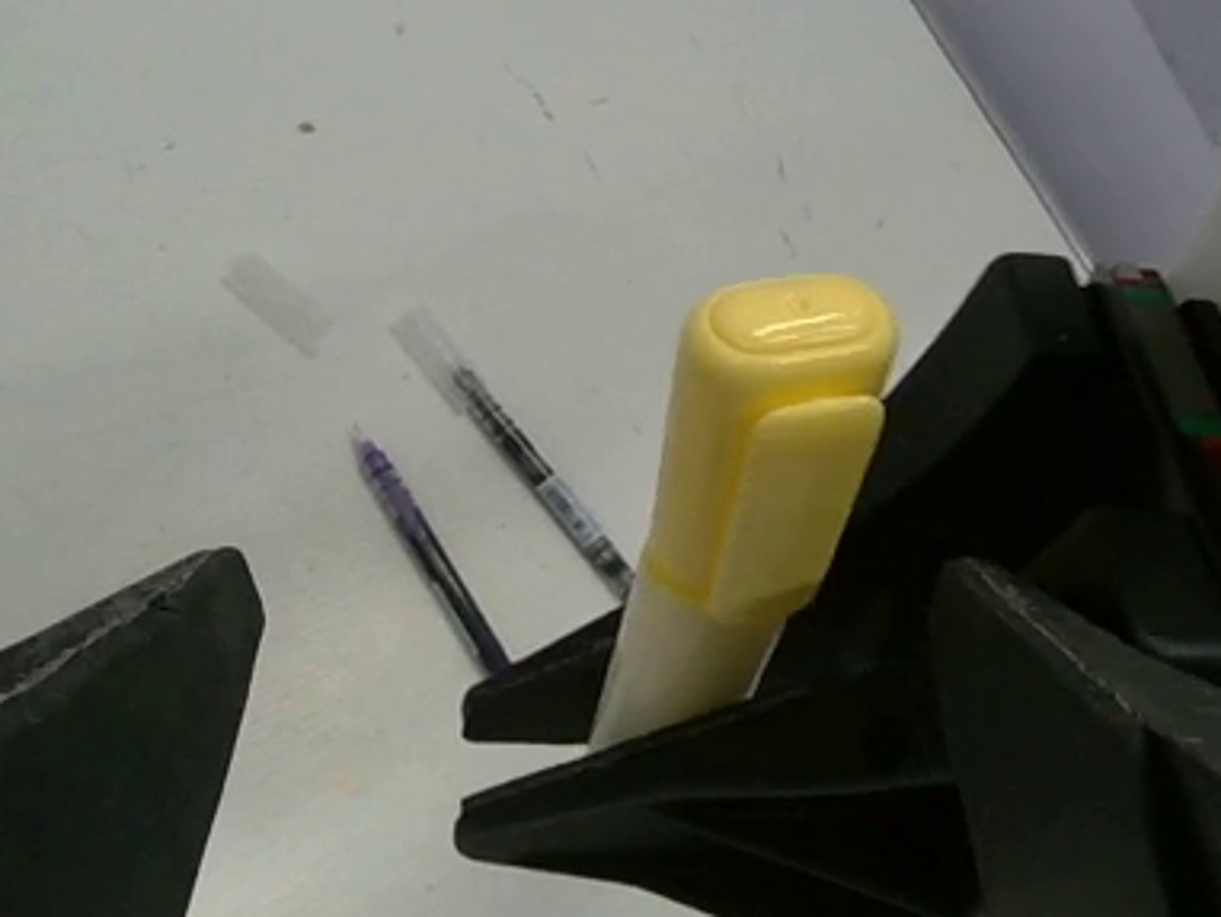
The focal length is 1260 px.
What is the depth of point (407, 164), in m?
0.52
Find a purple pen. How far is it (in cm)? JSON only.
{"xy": [413, 528], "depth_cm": 45.3}
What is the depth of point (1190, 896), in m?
0.08
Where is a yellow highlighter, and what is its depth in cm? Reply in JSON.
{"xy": [775, 416], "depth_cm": 12.9}
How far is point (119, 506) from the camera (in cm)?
41.6
